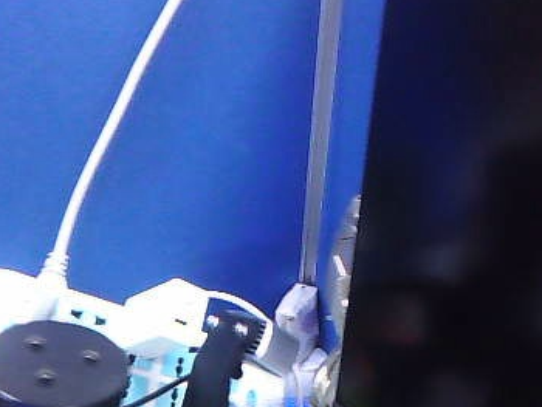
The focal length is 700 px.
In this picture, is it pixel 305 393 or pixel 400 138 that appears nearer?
pixel 400 138

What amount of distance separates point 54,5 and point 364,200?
0.255 m

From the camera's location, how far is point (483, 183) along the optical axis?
29.1cm

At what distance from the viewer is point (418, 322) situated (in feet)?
1.140

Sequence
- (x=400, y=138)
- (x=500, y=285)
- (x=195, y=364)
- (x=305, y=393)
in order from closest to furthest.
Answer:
1. (x=500, y=285)
2. (x=400, y=138)
3. (x=195, y=364)
4. (x=305, y=393)

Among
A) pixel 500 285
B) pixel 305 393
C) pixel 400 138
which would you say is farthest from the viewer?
pixel 305 393

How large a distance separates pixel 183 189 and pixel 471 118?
343 millimetres

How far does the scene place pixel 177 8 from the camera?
0.521 metres

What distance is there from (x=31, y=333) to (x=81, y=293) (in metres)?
0.226

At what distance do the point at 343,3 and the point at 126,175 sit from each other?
22.4 centimetres

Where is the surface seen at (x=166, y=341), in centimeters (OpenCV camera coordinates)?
(-7.6, 10.0, 50.8)

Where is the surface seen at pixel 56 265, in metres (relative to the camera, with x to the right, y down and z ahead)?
(-0.152, 0.044, 0.504)

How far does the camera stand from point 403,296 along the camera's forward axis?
35.3 cm

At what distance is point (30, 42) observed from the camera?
1.564 ft

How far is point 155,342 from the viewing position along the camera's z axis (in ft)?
1.686

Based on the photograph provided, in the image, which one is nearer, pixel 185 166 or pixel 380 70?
pixel 380 70

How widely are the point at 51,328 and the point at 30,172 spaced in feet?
0.703

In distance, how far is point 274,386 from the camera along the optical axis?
0.619 m

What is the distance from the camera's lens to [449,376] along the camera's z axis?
338 mm

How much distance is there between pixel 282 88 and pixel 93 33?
17.3 centimetres

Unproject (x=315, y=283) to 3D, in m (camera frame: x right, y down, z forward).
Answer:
(0.046, 0.083, 0.725)

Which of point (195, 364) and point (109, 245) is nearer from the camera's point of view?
point (195, 364)

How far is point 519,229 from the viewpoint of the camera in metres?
0.281
